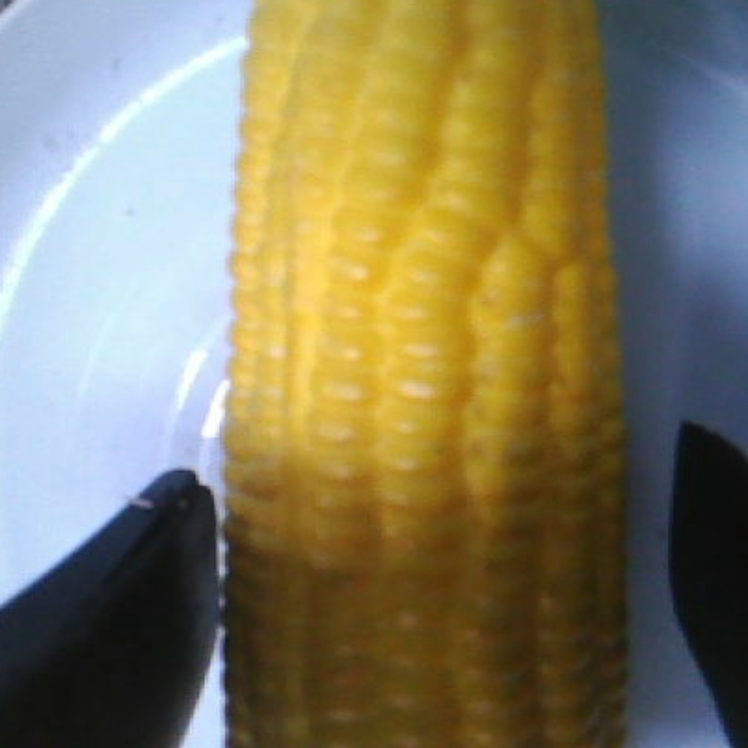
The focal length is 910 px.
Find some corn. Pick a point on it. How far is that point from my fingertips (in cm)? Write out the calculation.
Where the fingertips would meet: at (454, 531), depth ≈ 11.7 cm
Corn: at (427, 417), depth ≈ 9.2 cm
Ahead = object depth − fingertip depth = 9.2 − 11.7 = -2.5 cm
Right of the fingertips ≈ -0.3 cm
Down from the fingertips ≈ -1.8 cm
Straight-line distance = √(ahead² + right² + down²) = √((-2.5)² + (-0.3)² + (-1.8)²) = 3.1 cm
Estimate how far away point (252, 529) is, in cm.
9.9
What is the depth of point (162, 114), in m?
0.135
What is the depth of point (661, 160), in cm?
12.6
